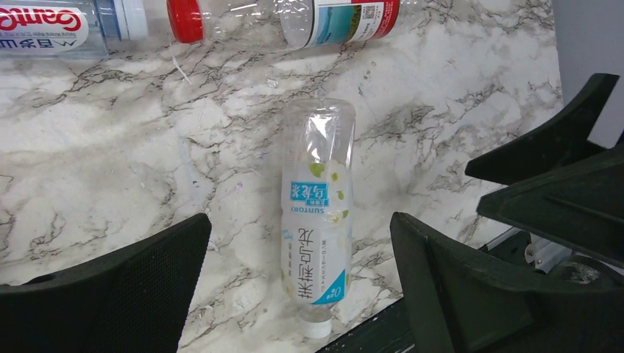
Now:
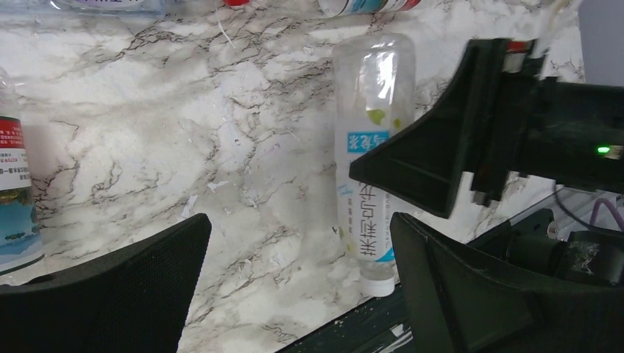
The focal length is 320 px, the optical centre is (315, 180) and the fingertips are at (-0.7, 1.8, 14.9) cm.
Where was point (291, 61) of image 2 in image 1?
[254, 95]
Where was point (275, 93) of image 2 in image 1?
[237, 130]
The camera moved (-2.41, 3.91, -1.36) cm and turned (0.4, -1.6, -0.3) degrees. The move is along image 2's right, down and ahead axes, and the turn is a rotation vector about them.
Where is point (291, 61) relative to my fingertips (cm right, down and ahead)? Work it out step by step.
Match in image 1: (254, 95)
Lens distortion: small
With the camera's turn undone = (254, 95) rotated by (-0.4, 1.6, 0.3) degrees = (264, 98)
Shift in y = 98 − 61 = 37 px
Pixels from centre = 98 − 180 = -82 px
Depth = (focal length × move down − pixels from centre × move ahead) / shift = (320 × 3.91 − (-82) × (-1.36)) / 37 = (1251.2 − 111.52) / 37 = 1139.68 / 37 = 30.8 cm
Right of the camera = (x − centre x) × depth / focal length = (291 − 315) × 30.8 / 320 = -2.3 cm
Down from the camera = (y − centre y) × depth / focal length = (61 − 180) × 30.8 / 320 = -11.5 cm
Offset = (right, down, depth) − fingertips = (-2.3, -11.5, 30.8) − (-0.7, 1.8, 14.9) = (-1.6, -13.3, 15.9) cm
Is that point where the fingertips would close? no
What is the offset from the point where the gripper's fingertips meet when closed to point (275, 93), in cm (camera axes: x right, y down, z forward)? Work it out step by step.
Match in image 1: (237, 130)
Lens distortion: small
With the camera's turn undone = (237, 130) rotated by (-0.4, 1.6, 0.3) degrees = (247, 132)
Shift in y = 132 − 93 = 39 px
Pixels from centre = 132 − 180 = -48 px
Depth = (focal length × move down − pixels from centre × move ahead) / shift = (320 × 3.91 − (-48) × (-1.36)) / 39 = (1251.2 − 65.28) / 39 = 1185.92 / 39 = 30.4 cm
Right of the camera = (x − centre x) × depth / focal length = (275 − 315) × 30.4 / 320 = -3.8 cm
Down from the camera = (y − centre y) × depth / focal length = (93 − 180) × 30.4 / 320 = -8.3 cm
Offset = (right, down, depth) − fingertips = (-3.8, -8.3, 30.4) − (-0.7, 1.8, 14.9) = (-3.1, -10.1, 15.5) cm
Is that point where the fingertips would close? no
